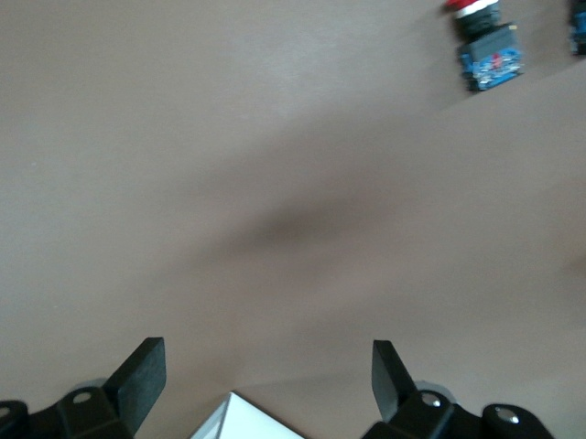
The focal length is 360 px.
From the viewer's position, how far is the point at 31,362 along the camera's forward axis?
0.43 m

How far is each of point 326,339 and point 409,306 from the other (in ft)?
0.33

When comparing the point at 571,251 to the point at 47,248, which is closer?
the point at 571,251

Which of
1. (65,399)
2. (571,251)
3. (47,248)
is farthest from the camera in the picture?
(47,248)

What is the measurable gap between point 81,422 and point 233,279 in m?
0.29

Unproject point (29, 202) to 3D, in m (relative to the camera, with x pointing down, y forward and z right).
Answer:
(-0.019, 0.365, -0.276)

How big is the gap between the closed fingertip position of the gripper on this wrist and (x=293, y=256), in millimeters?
209

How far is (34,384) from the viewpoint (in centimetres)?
44.2

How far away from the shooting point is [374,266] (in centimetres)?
37.2

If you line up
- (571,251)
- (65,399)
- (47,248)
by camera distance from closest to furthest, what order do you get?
(65,399) < (571,251) < (47,248)

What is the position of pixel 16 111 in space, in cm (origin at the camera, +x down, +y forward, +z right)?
(-10.5, 33.5, -26.6)

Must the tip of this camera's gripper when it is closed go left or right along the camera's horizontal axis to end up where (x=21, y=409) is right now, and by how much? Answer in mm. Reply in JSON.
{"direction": "left", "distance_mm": 65}

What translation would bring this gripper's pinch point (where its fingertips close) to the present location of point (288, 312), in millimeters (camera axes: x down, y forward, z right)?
(42, 230, 4)

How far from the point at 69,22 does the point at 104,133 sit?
3.82 inches

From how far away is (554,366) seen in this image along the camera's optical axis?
0.40 metres

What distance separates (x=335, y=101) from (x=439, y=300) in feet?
0.77

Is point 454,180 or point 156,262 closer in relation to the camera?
point 454,180

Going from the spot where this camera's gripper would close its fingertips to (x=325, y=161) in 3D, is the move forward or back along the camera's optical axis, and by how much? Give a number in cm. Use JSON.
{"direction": "forward", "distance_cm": 17.5}

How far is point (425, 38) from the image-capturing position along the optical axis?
0.989 feet

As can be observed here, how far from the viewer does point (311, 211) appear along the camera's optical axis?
13.99 inches

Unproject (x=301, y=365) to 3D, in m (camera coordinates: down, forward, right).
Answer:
(0.170, 0.416, 0.007)

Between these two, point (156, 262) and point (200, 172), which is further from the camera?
point (156, 262)

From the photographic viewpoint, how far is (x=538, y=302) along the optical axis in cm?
37.7

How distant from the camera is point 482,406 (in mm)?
424

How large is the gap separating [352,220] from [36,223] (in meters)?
0.33

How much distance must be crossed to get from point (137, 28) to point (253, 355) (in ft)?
1.16

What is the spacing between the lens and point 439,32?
11.78 inches
